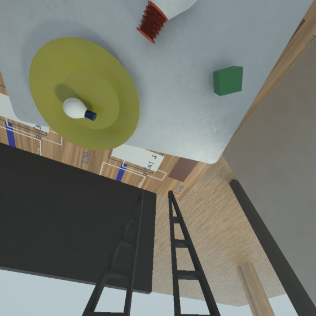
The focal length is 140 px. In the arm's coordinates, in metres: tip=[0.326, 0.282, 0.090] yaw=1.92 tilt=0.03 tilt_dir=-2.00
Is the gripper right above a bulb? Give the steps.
Bulb: pixel (77, 109)
Where the gripper would land: (159, 128)
Error right in the image ≈ -0.122 m
Error up in the image ≈ 0.038 m
Image right, in the arm's axes = (cos(yaw), sin(yaw)) = (cos(1.92), sin(1.92)) = (-0.342, 0.940)
Image up, in the arm's axes = (-sin(yaw), cos(yaw)) = (-0.940, -0.342)
Move = error right * image right + error up * image up = -0.122 * (-0.342, 0.940) + 0.038 * (-0.940, -0.342) = (0.006, -0.128) m
New position = tip + move = (0.326, 0.282) + (0.006, -0.128) = (0.332, 0.154) m
Distance to move = sqrt(0.006^2 + (-0.128)^2) = 0.128 m
Lined up (within 0.02 m)? 0.128 >= 0.02, so no
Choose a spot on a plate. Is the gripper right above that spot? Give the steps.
Plate: pixel (88, 84)
Where the gripper would land: (159, 128)
Error right in the image ≈ -0.110 m
Error up in the image ≈ 0.070 m
Image right, in the arm's axes = (cos(yaw), sin(yaw)) = (cos(1.92), sin(1.92)) = (-0.342, 0.940)
Image up, in the arm's axes = (-sin(yaw), cos(yaw)) = (-0.940, -0.342)
Move = error right * image right + error up * image up = -0.110 * (-0.342, 0.940) + 0.070 * (-0.940, -0.342) = (-0.028, -0.127) m
New position = tip + move = (0.326, 0.282) + (-0.028, -0.127) = (0.298, 0.155) m
Distance to move = sqrt((-0.028)^2 + (-0.127)^2) = 0.130 m
Lined up (within 0.02 m)? 0.130 >= 0.02, so no
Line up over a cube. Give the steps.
Cube: pixel (228, 80)
Where the gripper would land: (159, 128)
Error right in the image ≈ 0.088 m
Error up in the image ≈ 0.083 m
Image right, in the arm's axes = (cos(yaw), sin(yaw)) = (cos(1.92), sin(1.92)) = (-0.342, 0.940)
Image up, in the arm's axes = (-sin(yaw), cos(yaw)) = (-0.940, -0.342)
Move = error right * image right + error up * image up = 0.088 * (-0.342, 0.940) + 0.083 * (-0.940, -0.342) = (-0.108, 0.054) m
New position = tip + move = (0.326, 0.282) + (-0.108, 0.054) = (0.218, 0.336) m
Distance to move = sqrt((-0.108)^2 + 0.054^2) = 0.121 m
Lined up before the move (within 0.02 m)? 0.121 >= 0.02, so no
